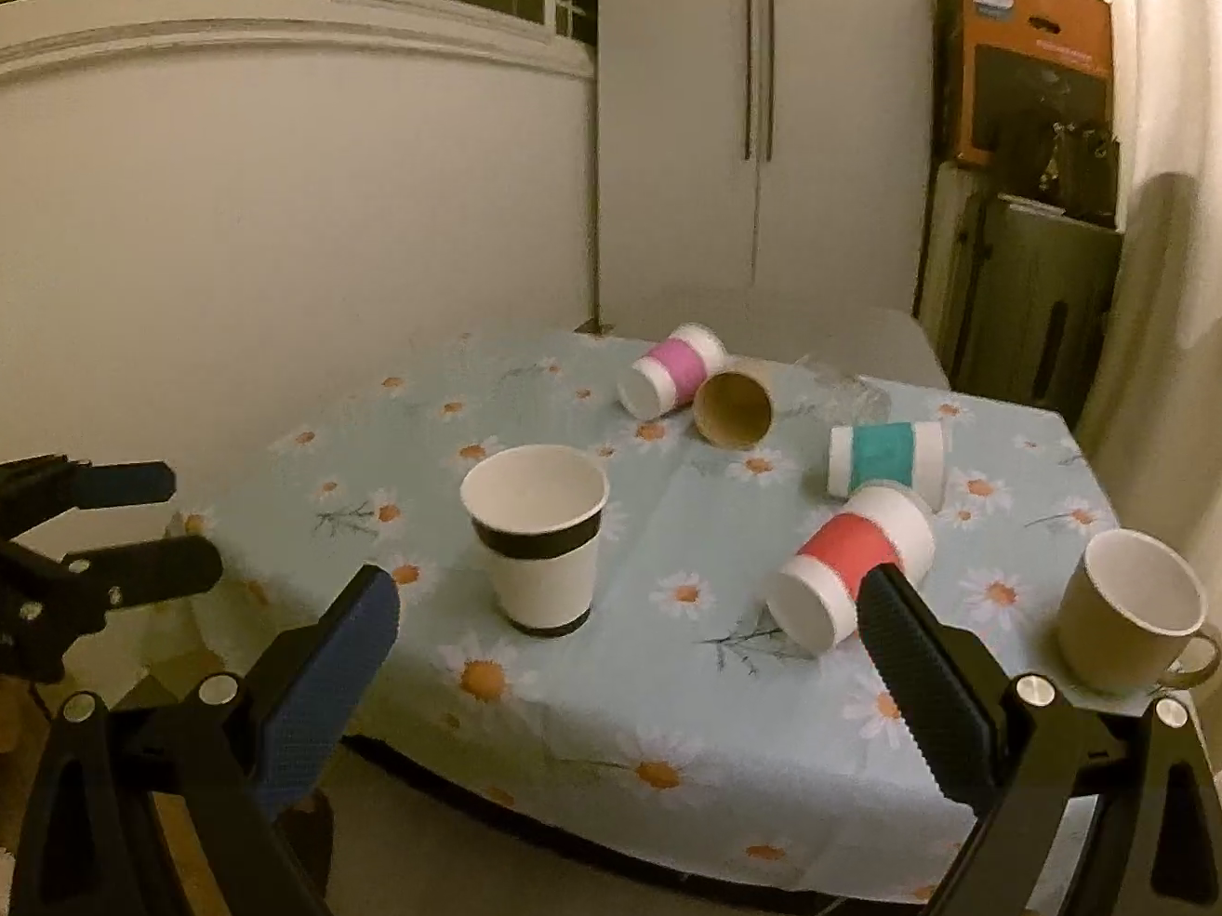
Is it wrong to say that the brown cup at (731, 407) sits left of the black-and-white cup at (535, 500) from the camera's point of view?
Yes
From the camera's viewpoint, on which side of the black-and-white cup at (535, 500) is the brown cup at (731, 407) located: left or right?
Right
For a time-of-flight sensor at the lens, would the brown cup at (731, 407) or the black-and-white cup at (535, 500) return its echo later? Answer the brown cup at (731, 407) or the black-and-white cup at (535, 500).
The brown cup
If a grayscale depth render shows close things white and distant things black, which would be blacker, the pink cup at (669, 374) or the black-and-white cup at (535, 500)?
The pink cup
